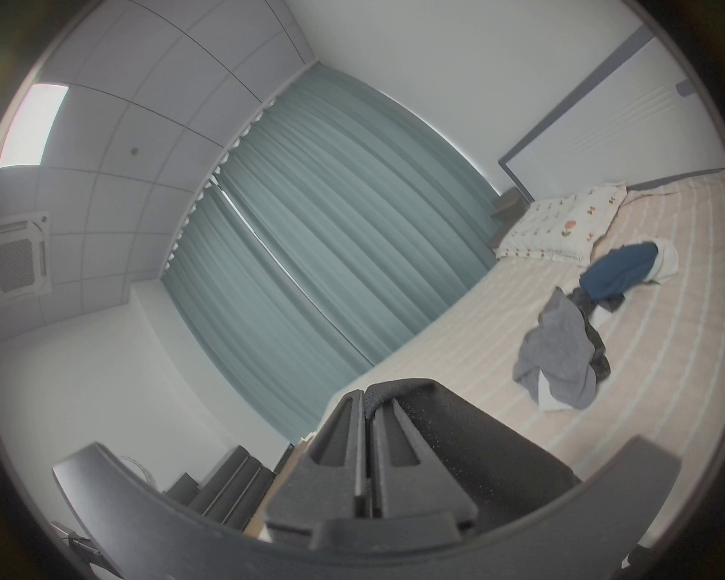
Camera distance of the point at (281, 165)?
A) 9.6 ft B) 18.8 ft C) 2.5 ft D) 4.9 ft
D

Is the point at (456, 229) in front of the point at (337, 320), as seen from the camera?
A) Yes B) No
A

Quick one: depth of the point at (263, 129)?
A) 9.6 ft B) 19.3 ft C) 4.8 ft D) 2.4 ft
C

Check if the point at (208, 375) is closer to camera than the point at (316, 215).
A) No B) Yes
A

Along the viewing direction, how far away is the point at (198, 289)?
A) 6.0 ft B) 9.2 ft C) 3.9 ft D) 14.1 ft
A

